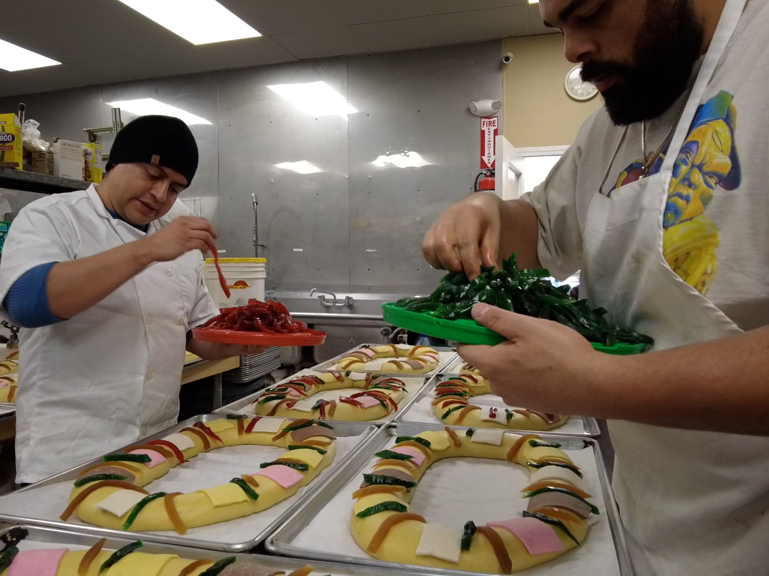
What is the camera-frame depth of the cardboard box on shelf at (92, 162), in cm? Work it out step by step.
Opposite edges: (92, 142), (94, 183)
Physical span across the view ≈ 23.5 cm
Apparent span = sqrt((94 - 92)^2 + (183 - 142)^2) = 41 px
Focal length ≈ 580 px
Depth = focal length * physical span / apparent span = 580 * 23.5 / 41 = 332.4 cm
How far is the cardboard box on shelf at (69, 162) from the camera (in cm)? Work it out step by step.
Opposite edges: (67, 139), (67, 178)
Physical span across the view ≈ 20.0 cm
Apparent span = 178 - 139 = 39 px
Depth = focal length * physical span / apparent span = 580 * 20.0 / 39 = 297.4 cm
